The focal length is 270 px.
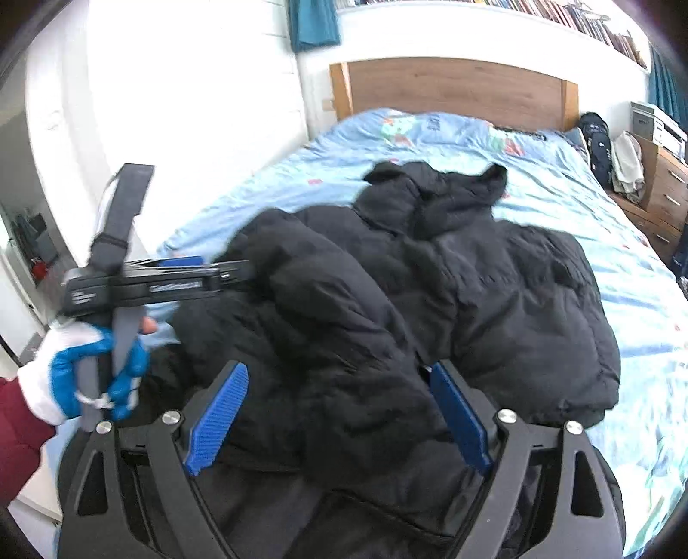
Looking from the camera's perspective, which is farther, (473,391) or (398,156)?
(398,156)

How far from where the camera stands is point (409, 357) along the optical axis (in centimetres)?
17.1

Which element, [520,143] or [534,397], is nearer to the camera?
[534,397]

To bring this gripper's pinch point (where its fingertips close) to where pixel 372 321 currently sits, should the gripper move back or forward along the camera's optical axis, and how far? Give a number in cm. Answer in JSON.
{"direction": "forward", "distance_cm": 4.7}

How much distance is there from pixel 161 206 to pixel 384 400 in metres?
1.05

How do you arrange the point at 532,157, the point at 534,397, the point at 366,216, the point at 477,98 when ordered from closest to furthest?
1. the point at 534,397
2. the point at 366,216
3. the point at 532,157
4. the point at 477,98

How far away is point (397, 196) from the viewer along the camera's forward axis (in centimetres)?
39.8

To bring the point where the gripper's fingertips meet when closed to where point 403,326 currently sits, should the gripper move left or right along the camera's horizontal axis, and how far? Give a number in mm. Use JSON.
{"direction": "right", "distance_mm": 43}

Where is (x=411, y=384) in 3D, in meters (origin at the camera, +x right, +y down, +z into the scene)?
(0.045, 0.060, 0.157)

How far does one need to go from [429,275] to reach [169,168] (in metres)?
1.06

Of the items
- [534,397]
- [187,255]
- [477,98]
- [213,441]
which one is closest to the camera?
[213,441]

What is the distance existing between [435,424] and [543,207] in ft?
2.14

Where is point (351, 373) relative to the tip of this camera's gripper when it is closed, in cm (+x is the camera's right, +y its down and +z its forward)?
(0.6, 1.8, 3.7)

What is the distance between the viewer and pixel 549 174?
0.70m

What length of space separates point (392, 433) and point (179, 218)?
3.628 ft

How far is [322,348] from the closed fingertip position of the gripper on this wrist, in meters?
0.05

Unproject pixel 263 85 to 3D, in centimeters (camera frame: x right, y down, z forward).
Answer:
(-43.9, -115.4, 112.7)

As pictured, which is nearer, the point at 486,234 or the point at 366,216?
the point at 486,234

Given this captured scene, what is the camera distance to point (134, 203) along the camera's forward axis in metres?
0.13

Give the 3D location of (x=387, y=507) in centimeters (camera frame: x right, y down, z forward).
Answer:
(2.8, 13.2, 11.8)

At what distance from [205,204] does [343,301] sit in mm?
1120

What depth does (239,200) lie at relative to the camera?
717 mm

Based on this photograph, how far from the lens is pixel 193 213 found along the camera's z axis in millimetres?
982

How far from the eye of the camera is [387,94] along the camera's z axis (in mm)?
1272

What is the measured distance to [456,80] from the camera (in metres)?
1.04

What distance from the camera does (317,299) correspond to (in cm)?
18.0
